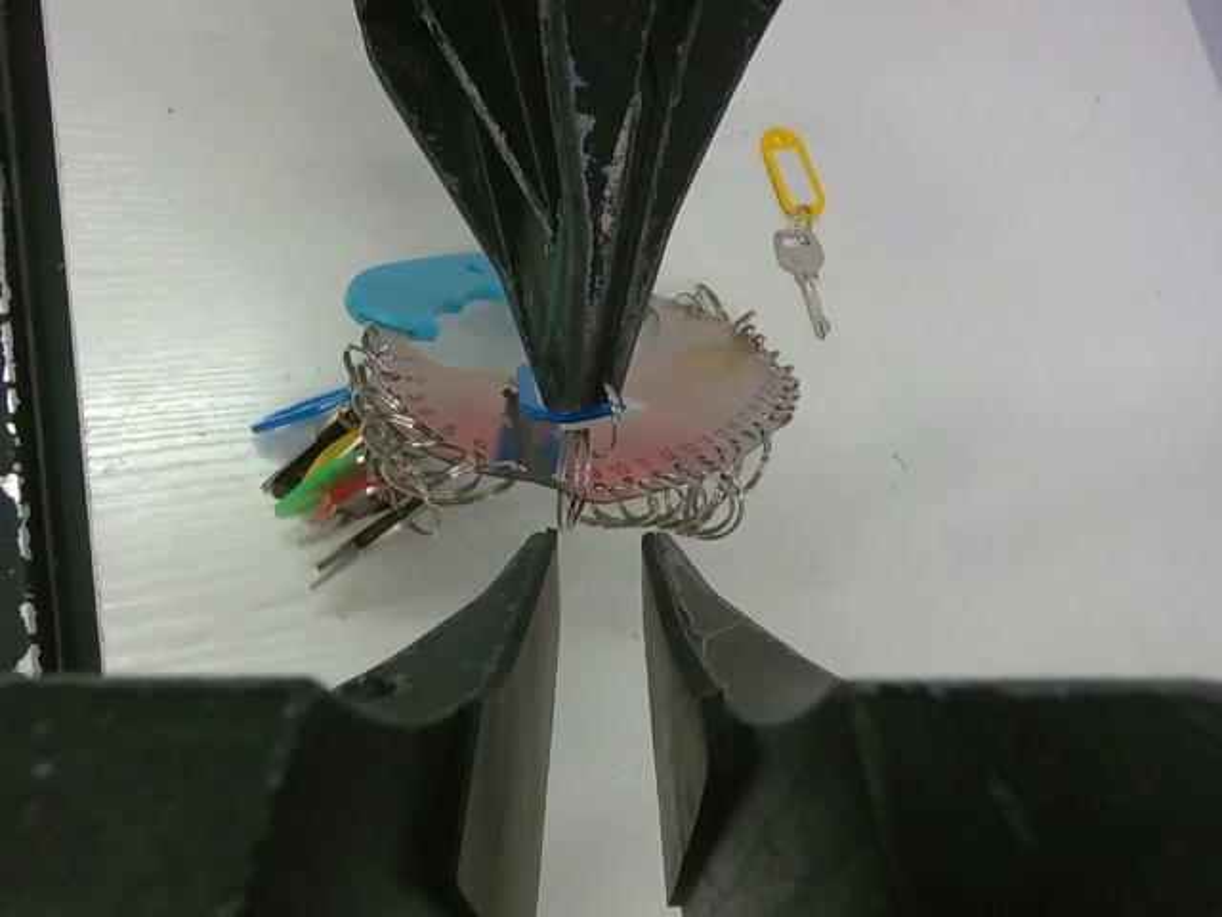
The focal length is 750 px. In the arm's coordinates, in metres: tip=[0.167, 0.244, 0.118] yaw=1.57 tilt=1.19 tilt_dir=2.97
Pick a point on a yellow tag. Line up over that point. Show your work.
Yellow tag: at (791, 170)
Spot straight below the gripper: (475, 594)
Offset right in the image ≈ 0.139 m
Offset up in the image ≈ 0.200 m
Image right, in the arm's axes = (cos(yaw), sin(yaw)) = (cos(1.57), sin(1.57)) = (0.001, 1.000)
Image up, in the arm's axes = (-sin(yaw), cos(yaw)) = (-1.000, 0.001)
Move = offset right × image right + offset up × image up = 0.139 × (0.001, 1.000) + 0.200 × (-1.000, 0.001) = (-0.200, 0.139) m
New position = tip + move = (0.167, 0.244) + (-0.200, 0.139) = (-0.033, 0.383) m
Distance to move = √((-0.200)² + 0.139²) = 0.244 m
Lined up to begin with (within 0.02 m)? 0.244 ≥ 0.02, so no
